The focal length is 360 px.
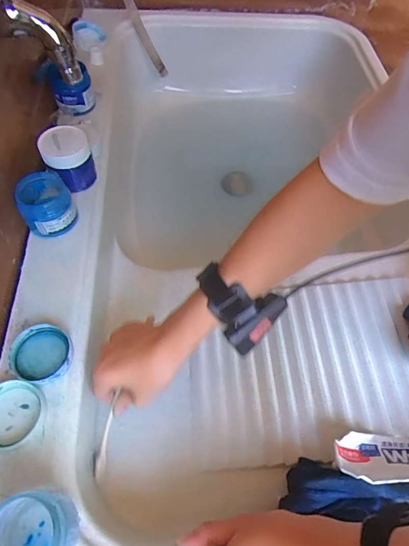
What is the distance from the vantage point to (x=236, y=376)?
413mm

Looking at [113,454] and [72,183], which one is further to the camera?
[72,183]

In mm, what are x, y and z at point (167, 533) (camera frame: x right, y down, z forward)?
(-36, 248, 341)

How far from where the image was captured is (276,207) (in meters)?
0.305

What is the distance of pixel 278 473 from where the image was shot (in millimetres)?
360

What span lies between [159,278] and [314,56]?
2.196 feet

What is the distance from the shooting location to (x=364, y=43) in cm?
80.1

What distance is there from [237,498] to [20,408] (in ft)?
0.743

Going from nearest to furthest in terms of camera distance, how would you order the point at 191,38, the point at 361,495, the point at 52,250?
the point at 361,495 < the point at 52,250 < the point at 191,38

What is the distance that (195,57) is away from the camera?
78.3 cm

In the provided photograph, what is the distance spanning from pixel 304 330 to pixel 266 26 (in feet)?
2.211

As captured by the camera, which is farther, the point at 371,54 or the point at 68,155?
the point at 371,54

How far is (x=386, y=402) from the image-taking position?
384mm

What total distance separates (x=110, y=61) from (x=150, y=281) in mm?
467

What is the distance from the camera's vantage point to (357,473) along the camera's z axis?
0.325 meters

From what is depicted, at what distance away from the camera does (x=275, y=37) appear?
2.534 ft

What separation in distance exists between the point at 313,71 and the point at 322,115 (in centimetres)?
10.7

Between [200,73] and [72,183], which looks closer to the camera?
[72,183]

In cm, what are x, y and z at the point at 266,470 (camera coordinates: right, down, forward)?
(6.3, 20.1, 36.3)

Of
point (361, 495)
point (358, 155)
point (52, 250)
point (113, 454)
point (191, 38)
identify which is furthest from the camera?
point (191, 38)

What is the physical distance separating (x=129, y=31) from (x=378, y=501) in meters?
0.858

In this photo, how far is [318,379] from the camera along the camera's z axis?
402 millimetres

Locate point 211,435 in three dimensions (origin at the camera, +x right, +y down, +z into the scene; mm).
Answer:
(8, 174, 383)
